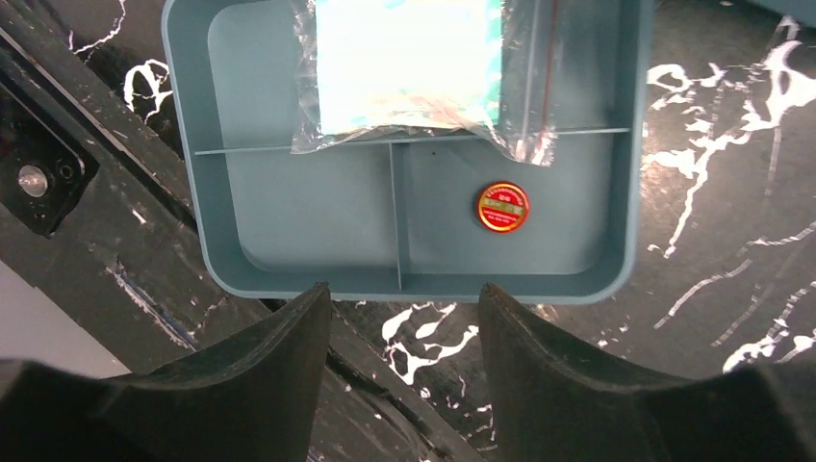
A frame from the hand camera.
tcp to the tray at [352, 217] along the approach axis, how far
(Unit: centimetres)
Answer:
7.6
Would a 10 cm advance of the TCP along its approach vector fall short of the small red-capped tin at [502, 204]?
Answer:
no
Please say if the tray at [352, 217] is on the left or right of the tool.
Answer:
left
Lateral offset direction of the small red-capped tin at [502, 204] relative to the TCP: left or right?
Answer:
right
